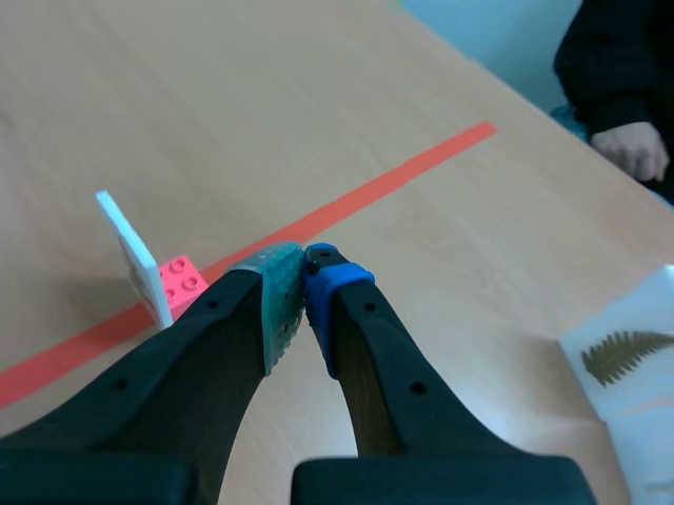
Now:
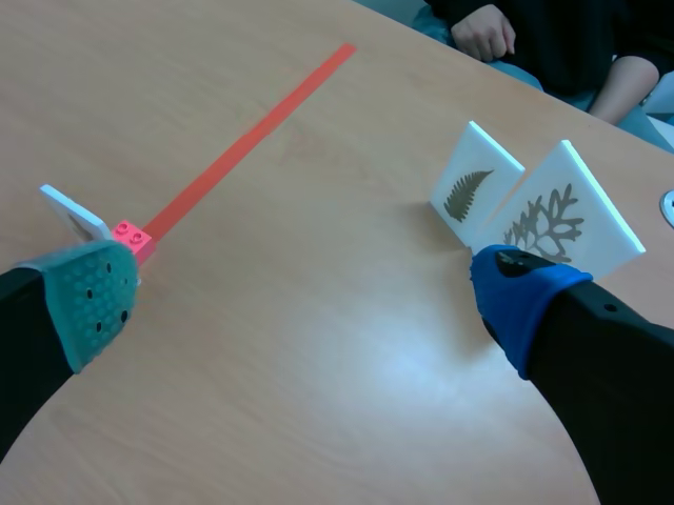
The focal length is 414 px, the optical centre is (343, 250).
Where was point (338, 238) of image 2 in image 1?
[434, 355]
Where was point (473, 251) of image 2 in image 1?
[612, 432]
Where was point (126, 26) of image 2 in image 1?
[259, 44]
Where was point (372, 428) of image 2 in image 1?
out of view
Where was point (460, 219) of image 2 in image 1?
[604, 381]
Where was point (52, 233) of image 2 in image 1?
[97, 243]
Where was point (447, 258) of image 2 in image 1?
[570, 425]
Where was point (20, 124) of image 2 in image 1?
[115, 112]
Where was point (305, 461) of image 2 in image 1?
out of view
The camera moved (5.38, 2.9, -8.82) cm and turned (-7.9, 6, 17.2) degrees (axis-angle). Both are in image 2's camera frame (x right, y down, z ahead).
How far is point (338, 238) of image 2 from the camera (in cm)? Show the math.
In image 1: (434, 355)
Lens distortion: small
With the camera's turn undone = (434, 355) rotated by (7.9, -6, -17.2) degrees = (406, 272)
Disparity in x = 406 − 338 = 68 px
Pixels from centre = 406 − 343 = 63 px
Depth = (focal length × move right − pixels from centre × move ahead) / disparity = (414 × 5.38 − 63 × (-8.82)) / 68 = (2227.32 − (-555.66)) / 68 = 2782.98 / 68 = 40.9 cm
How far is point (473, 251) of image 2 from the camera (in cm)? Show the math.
In image 1: (612, 432)
Lens distortion: small
With the camera's turn undone = (612, 432) rotated by (7.9, -6, -17.2) degrees = (575, 288)
Disparity in x = 575 − 473 = 102 px
Pixels from centre = 575 − 343 = 232 px
Depth = (focal length × move right − pixels from centre × move ahead) / disparity = (414 × 5.38 − 232 × (-8.82)) / 102 = (2227.32 − (-2046.24)) / 102 = 4273.56 / 102 = 41.9 cm
